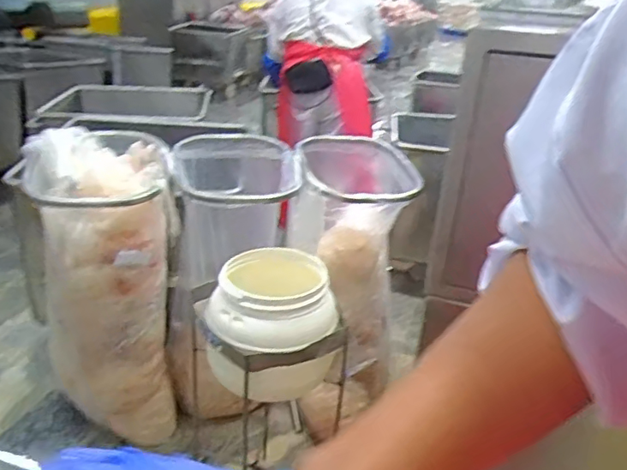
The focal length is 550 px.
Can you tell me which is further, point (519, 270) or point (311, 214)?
point (311, 214)

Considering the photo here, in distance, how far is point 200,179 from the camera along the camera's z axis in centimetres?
142.0

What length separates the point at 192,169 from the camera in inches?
54.89

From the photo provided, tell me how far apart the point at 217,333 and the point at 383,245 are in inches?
23.36

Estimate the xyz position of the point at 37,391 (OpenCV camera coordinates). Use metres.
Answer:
(-0.824, 0.466, 1.630)

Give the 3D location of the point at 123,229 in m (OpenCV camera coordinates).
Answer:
(-0.417, -0.012, 1.201)

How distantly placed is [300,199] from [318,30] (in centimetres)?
122.5

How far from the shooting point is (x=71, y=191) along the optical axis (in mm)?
1256

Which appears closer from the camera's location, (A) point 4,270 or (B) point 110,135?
(B) point 110,135

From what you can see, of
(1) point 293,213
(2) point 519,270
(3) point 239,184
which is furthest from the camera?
(3) point 239,184

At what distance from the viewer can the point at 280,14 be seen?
2321 mm

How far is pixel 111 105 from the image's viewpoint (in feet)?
8.491

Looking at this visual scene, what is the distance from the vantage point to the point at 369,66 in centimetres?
255.3

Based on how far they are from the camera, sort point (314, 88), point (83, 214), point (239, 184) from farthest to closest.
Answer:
point (314, 88), point (239, 184), point (83, 214)

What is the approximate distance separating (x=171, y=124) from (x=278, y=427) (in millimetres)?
1126

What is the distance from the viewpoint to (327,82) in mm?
2248

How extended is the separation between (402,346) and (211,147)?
1.149m

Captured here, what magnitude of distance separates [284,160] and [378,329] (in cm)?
55.8

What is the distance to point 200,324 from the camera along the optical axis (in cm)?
106.0

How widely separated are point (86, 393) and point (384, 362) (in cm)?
81.9

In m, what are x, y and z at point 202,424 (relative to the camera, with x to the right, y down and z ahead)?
(-0.333, 0.570, 1.644)

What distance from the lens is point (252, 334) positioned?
1028mm
